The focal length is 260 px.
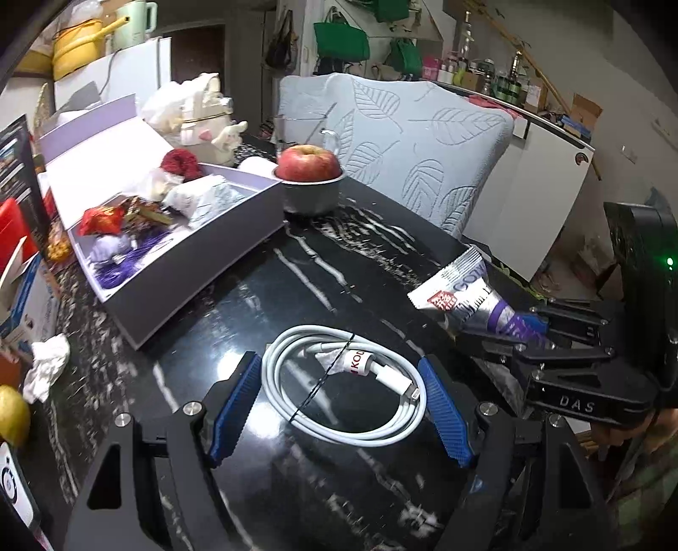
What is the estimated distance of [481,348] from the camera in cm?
14.4

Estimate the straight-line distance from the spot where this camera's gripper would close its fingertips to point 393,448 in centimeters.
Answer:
7.9

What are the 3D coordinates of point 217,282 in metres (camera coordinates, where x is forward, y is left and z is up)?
(0.232, 0.116, 0.004)

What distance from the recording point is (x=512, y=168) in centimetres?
110.1

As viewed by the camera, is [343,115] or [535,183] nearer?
[343,115]

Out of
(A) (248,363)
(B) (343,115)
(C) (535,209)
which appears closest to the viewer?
(A) (248,363)

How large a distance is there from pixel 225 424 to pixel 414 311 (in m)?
0.190

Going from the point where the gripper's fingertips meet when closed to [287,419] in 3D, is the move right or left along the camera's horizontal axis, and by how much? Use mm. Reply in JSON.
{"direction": "left", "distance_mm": 21}

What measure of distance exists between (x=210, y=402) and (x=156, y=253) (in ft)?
0.839

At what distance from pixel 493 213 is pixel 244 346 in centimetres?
159.9

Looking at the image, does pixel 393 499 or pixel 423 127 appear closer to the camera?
pixel 393 499

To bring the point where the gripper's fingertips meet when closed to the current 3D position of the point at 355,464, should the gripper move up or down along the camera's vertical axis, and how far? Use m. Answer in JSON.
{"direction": "down", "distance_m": 0.076}

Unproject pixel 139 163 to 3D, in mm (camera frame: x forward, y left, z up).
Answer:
(287, 313, 194)

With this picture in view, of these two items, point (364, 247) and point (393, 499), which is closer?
point (393, 499)

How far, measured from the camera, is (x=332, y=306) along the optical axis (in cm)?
22.3

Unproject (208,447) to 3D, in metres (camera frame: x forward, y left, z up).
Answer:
(0.060, 0.039, -0.048)

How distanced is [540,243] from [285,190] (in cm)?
155.4

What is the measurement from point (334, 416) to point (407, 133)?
19.83 inches

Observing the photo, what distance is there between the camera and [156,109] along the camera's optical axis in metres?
0.329

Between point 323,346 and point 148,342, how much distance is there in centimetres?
16.8

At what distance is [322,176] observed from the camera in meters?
0.276

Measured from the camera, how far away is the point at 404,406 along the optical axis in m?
0.105

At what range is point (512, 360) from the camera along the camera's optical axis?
0.393ft

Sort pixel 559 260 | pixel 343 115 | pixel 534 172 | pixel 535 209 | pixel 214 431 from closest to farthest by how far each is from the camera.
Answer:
pixel 214 431
pixel 343 115
pixel 534 172
pixel 535 209
pixel 559 260

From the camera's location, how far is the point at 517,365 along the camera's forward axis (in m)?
0.113

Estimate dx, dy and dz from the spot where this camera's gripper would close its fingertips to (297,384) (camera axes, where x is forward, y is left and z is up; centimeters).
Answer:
(4.1, 2.8, -3.4)

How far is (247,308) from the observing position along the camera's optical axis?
21.4 cm
